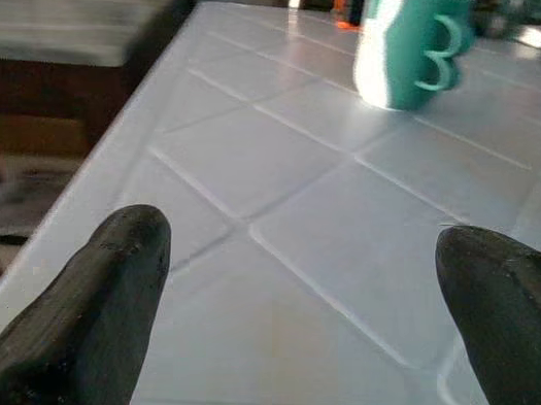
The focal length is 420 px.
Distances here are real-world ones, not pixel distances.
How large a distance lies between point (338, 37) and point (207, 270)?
495 mm

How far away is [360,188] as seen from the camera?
25.9 cm

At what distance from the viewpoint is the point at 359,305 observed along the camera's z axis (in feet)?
0.586

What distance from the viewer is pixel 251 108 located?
346 millimetres

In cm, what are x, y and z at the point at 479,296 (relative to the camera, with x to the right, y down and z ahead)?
(4.2, 1.9, 8.2)

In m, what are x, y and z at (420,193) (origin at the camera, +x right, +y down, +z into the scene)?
(0.094, -0.006, 0.260)

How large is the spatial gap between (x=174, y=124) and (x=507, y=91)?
36.7 centimetres

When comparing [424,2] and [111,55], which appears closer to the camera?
[424,2]

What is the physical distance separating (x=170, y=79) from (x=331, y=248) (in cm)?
25.8

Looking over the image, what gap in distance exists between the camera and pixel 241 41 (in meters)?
0.526

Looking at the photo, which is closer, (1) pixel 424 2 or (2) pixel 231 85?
(1) pixel 424 2

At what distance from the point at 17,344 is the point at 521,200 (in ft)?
0.938

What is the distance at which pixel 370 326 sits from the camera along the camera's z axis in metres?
0.170

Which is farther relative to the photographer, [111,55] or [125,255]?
[111,55]

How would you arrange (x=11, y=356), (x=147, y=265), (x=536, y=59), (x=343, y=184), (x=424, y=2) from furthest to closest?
(x=536, y=59)
(x=424, y=2)
(x=343, y=184)
(x=147, y=265)
(x=11, y=356)

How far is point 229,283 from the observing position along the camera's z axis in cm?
18.1

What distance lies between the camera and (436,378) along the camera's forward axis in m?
0.153

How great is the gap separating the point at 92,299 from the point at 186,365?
92mm

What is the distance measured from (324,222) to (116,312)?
0.165 m

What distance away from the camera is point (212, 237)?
0.206 metres

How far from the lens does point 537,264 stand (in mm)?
74

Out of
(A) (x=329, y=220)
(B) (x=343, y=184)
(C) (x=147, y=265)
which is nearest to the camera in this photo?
(C) (x=147, y=265)

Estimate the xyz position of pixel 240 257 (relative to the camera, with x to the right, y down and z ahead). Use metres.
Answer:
(-0.014, 0.026, 0.196)
